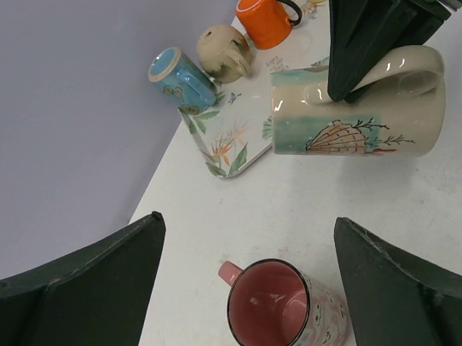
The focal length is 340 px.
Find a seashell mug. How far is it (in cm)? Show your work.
Location: (397, 118)
Opposite edges: (272, 100), (444, 100)
Span in pixels = 444 − 272 = 172 px
Real span ≈ 13.4 cm
Distance = focal length × real span ÷ span in pixels = 340 × 13.4 ÷ 172 = 26.5 cm
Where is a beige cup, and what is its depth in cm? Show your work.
Location: (224, 54)
Opposite edges: (213, 25), (234, 80)
Span in pixels = √((234 − 213)² + (80 − 25)²) = 59 px
Real span ≈ 10.8 cm
Distance = focal length × real span ÷ span in pixels = 340 × 10.8 ÷ 59 = 62.2 cm
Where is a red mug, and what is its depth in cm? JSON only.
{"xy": [285, 315], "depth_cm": 39.9}
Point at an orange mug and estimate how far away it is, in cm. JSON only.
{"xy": [261, 13], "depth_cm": 61.3}
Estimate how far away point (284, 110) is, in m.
0.273
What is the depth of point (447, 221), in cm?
37.0
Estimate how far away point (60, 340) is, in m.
0.075
